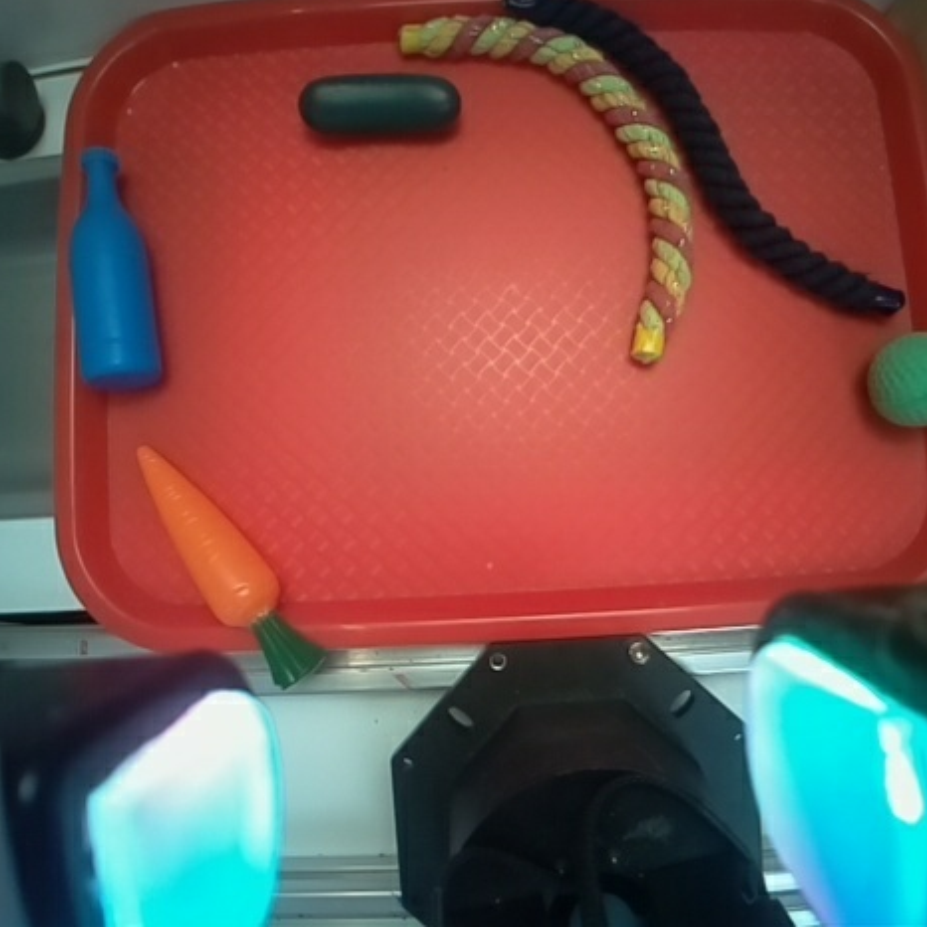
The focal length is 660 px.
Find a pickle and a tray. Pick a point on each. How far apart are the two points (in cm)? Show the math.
Pickle: pixel (382, 110), depth ~ 29.1 cm
Tray: pixel (512, 470), depth ~ 29.5 cm
Gap in the image plane ~ 17.3 cm
Depth gap = 29.5 - 29.1 = 0.4 cm
Straight-line distance = sqrt(gap in the image plane**2 + depth gap**2) = sqrt(17.3**2 + 0.4**2) = 17.3 cm
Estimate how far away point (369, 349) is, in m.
0.30
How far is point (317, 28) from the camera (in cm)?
30.3
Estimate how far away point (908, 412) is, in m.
0.28
